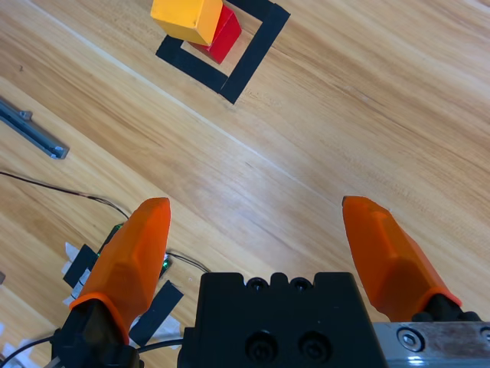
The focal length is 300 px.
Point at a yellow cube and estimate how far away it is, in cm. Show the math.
Pixel: (189, 21)
Edges: (157, 22), (217, 22)
Size in the image = 217 - 157 = 60 px
Real size: about 5.0 cm
Depth = focal length * real size / size in the image = 300 * 5.0 / 60 = 25.0 cm
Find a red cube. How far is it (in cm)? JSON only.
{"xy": [228, 30], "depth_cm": 27.4}
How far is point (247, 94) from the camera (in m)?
0.30
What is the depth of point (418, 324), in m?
0.07
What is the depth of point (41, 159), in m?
0.35
